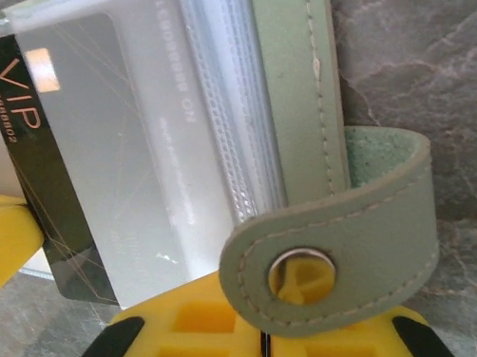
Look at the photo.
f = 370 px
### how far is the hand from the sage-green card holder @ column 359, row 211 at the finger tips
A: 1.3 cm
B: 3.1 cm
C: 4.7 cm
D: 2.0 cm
C: 4.7 cm

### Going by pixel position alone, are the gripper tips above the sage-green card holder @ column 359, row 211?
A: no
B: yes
A: no

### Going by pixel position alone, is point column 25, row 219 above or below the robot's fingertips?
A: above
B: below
A: above

